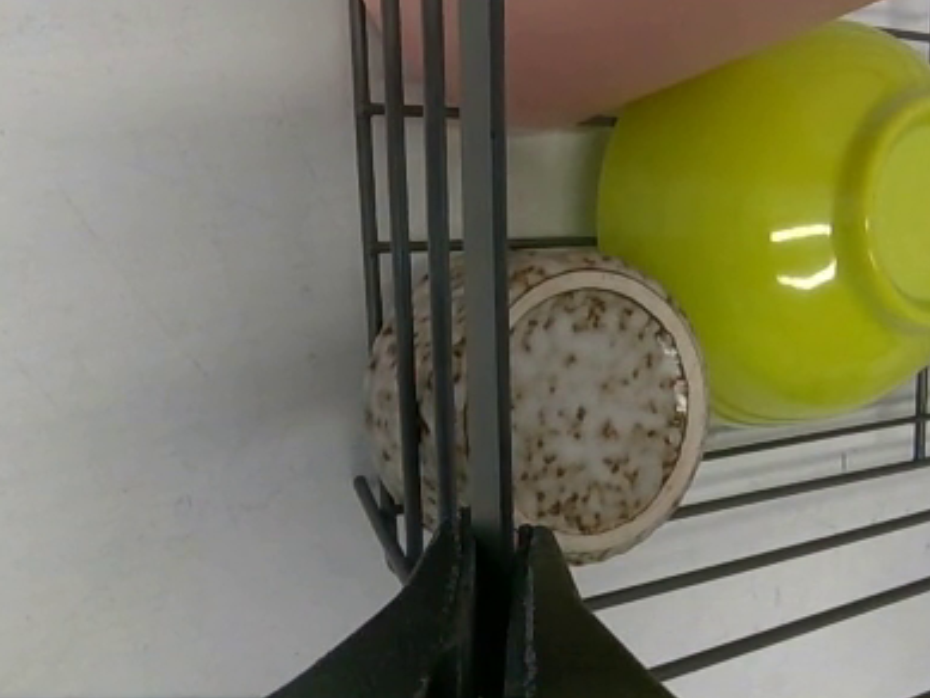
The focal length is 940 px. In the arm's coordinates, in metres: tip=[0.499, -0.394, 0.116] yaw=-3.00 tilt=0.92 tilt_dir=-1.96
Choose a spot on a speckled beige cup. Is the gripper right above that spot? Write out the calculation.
Speckled beige cup: pixel (608, 381)
Going straight down, the gripper lands at: (394, 494)
Error right in the picture: about 0.044 m
Error up in the picture: about 0.022 m
Picture right, in the arm's axes = (cos(yaw), sin(yaw)) = (cos(-3.00), sin(-3.00)) = (-0.990, -0.141)
Picture up, in the arm's axes = (-sin(yaw), cos(yaw)) = (0.141, -0.990)
Move = error right * picture right + error up * picture up = 0.044 * (-0.990, -0.141) + 0.022 * (0.141, -0.990) = (-0.040, -0.028) m
Goal = tip + move = (0.499, -0.394) + (-0.040, -0.028) = (0.459, -0.422) m
Distance to move = sqrt((-0.040)^2 + (-0.028)^2) = 0.049 m
Lined up (within 0.02 m)? 0.049 >= 0.02, so no
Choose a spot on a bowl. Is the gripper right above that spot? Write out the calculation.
Bowl: pixel (811, 190)
Going straight down, the gripper lands at: (394, 494)
Error right in the picture: about 0.091 m
Error up in the picture: about 0.064 m
Picture right, in the arm's axes = (cos(yaw), sin(yaw)) = (cos(-3.00), sin(-3.00)) = (-0.990, -0.141)
Picture up, in the arm's axes = (-sin(yaw), cos(yaw)) = (0.141, -0.990)
Move = error right * picture right + error up * picture up = 0.091 * (-0.990, -0.141) + 0.064 * (0.141, -0.990) = (-0.081, -0.076) m
Goal = tip + move = (0.499, -0.394) + (-0.081, -0.076) = (0.418, -0.470) m
Distance to move = sqrt((-0.081)^2 + (-0.076)^2) = 0.111 m
Lined up (within 0.02 m)? 0.111 >= 0.02, so no
